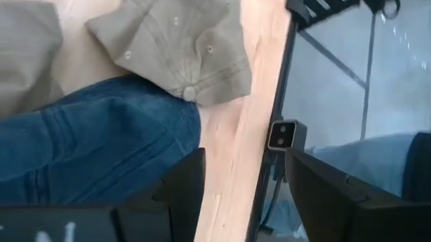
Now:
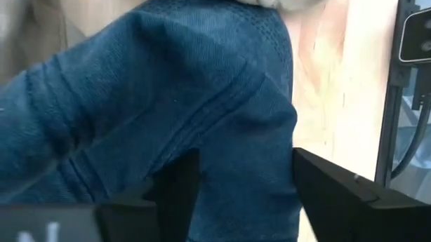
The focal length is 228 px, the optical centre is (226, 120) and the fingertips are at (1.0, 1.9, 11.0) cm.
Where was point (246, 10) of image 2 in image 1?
[173, 100]
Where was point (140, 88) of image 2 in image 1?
[104, 133]
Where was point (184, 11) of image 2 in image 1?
[136, 94]
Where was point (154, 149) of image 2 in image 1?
[94, 176]
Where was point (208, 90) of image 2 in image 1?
[141, 142]
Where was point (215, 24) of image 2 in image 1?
[153, 106]
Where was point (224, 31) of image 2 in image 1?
[157, 111]
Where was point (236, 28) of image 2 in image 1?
[165, 110]
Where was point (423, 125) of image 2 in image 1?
[277, 192]
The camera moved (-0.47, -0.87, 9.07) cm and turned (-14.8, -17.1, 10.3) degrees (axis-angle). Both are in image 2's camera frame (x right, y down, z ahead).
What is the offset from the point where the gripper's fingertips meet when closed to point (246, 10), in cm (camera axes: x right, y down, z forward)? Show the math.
Match in image 1: (173, 100)
Lens distortion: small
Corrected for the turn = (173, 100) rotated by (14.8, 17.1, -10.3) degrees = (233, 43)
Disparity in y = 43 − 10 = 33 px
Pixels from centre = 43 − 120 = -77 px
Depth = (focal length × move down − pixels from centre × move ahead) / disparity = (228 × (-0.87) − (-77) × 9.07) / 33 = (-198.36 − (-698.39)) / 33 = 500.03 / 33 = 15.2 cm
Right of the camera = (x − centre x) × depth / focal length = (246 − 226) × 15.2 / 228 = 1.3 cm
Down from the camera = (y − centre y) × depth / focal length = (10 − 120) × 15.2 / 228 = -7.3 cm
Offset = (right, down, depth) − fingertips = (1.3, -7.3, 15.2) − (1.0, 1.9, 11.0) = (0.3, -9.2, 4.2) cm
Would closing now pinch that exact spot? no
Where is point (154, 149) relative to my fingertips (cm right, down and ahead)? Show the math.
Match in image 1: (94, 176)
Lens distortion: small
Corrected for the turn = (94, 176) rotated by (14.8, 17.1, -10.3) degrees = (182, 127)
Disparity in x = 182 − 154 = 28 px
Pixels from centre = 182 − 226 = -44 px
Depth = (focal length × move right − pixels from centre × move ahead) / disparity = (228 × (-0.47) − (-44) × 9.07) / 28 = (-107.16 − (-399.08)) / 28 = 291.92 / 28 = 10.4 cm
Right of the camera = (x − centre x) × depth / focal length = (154 − 226) × 10.4 / 228 = -3.3 cm
Down from the camera = (y − centre y) × depth / focal length = (149 − 120) × 10.4 / 228 = 1.3 cm
Offset = (right, down, depth) − fingertips = (-3.3, 1.3, 10.4) − (1.0, 1.9, 11.0) = (-4.3, -0.6, -0.6) cm
Would closing now pinch that exact spot? maybe
